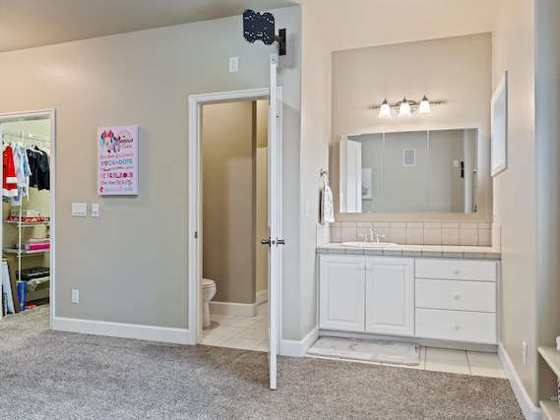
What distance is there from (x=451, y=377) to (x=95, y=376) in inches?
89.8

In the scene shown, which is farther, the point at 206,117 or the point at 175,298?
the point at 206,117

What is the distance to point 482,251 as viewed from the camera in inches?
123

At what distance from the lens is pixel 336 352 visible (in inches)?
123

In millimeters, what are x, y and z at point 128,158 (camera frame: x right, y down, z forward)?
(-1285, -434, 3540)

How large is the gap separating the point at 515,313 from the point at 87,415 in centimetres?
248

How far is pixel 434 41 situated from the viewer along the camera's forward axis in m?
3.74

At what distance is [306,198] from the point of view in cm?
326

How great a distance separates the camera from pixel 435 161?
3737 mm

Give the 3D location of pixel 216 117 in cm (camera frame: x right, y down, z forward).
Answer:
(-68, -98, 444)

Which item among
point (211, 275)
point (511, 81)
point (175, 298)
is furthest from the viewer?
point (211, 275)

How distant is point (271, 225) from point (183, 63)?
5.74 ft

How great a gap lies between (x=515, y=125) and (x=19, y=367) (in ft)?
11.6

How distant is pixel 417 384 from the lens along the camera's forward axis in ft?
8.39

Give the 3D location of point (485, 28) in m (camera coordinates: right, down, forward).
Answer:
(1.72, -1.52, 3.46)

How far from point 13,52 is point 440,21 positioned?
3853mm

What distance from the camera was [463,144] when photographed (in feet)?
12.0

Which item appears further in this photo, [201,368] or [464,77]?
[464,77]

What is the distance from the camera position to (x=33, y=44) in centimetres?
380

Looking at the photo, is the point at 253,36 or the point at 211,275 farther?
the point at 211,275

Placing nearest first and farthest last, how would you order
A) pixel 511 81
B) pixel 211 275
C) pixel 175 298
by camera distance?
pixel 511 81
pixel 175 298
pixel 211 275

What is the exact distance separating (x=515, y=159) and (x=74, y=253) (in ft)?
11.6

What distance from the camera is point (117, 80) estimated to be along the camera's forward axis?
3.61 m
